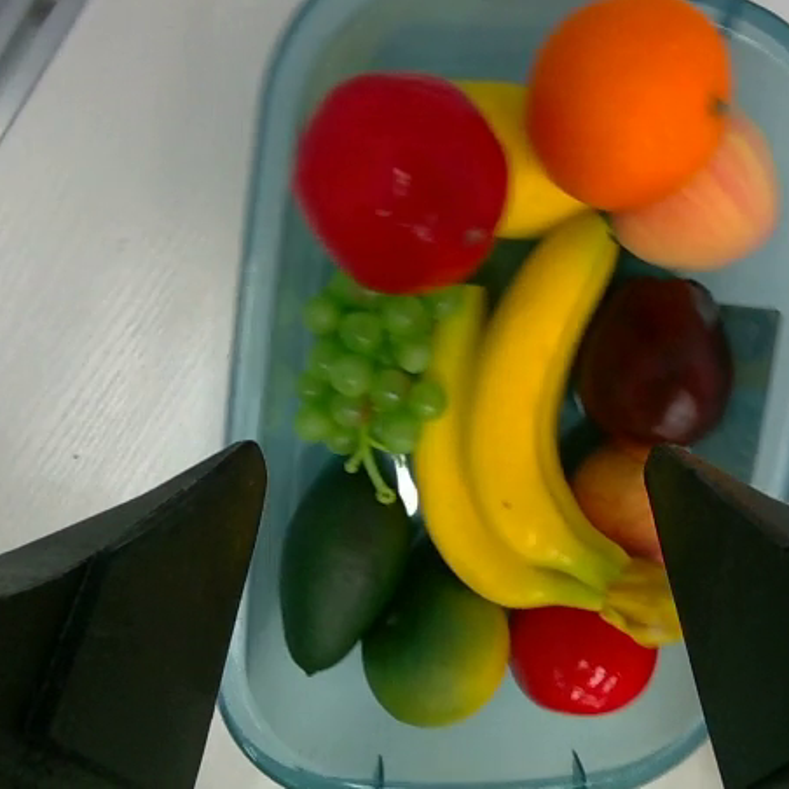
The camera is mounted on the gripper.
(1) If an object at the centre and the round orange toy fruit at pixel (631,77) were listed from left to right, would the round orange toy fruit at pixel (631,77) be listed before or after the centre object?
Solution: After
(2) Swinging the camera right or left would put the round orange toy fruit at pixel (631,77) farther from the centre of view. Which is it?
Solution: Left
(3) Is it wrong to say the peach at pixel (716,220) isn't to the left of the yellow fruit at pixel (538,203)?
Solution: No
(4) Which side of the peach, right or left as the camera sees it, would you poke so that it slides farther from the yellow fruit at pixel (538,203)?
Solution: Left
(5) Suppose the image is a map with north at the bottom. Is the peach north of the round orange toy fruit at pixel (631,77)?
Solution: Yes
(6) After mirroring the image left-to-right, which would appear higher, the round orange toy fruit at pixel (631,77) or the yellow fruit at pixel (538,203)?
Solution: The round orange toy fruit
